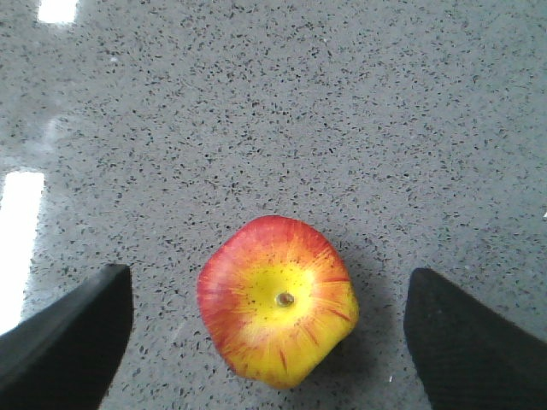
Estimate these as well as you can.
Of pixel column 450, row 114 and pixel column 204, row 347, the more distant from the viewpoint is pixel column 450, row 114.
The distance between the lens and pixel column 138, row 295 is 226 millimeters.
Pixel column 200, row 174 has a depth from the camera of 248 millimeters.
